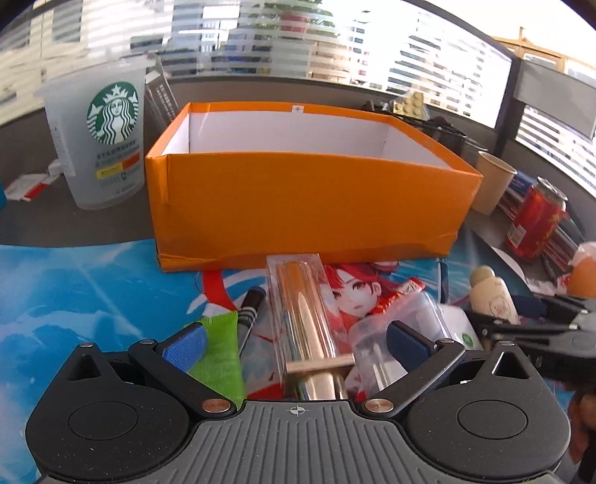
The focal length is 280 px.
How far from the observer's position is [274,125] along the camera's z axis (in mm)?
333

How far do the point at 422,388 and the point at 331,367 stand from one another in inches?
1.81

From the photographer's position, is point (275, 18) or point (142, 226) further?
point (275, 18)

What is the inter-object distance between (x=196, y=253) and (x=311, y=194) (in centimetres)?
9.8

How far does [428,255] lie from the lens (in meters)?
0.268

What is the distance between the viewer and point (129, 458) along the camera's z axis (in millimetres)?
37

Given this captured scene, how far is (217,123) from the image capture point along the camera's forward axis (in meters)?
0.312

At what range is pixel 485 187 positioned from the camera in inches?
14.74

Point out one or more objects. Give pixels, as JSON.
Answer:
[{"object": "clear tub", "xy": [374, 345]}]

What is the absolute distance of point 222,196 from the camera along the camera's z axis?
0.177 meters

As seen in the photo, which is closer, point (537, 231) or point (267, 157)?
point (267, 157)

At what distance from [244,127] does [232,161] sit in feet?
0.644

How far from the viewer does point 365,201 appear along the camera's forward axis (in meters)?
0.203

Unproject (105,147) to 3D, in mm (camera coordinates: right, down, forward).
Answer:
(-216, -122, 238)

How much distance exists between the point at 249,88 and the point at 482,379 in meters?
0.470

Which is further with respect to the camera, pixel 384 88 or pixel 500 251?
pixel 384 88

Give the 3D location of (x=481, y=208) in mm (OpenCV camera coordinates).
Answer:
(311, -83, 396)

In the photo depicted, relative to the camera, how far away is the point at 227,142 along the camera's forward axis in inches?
13.14
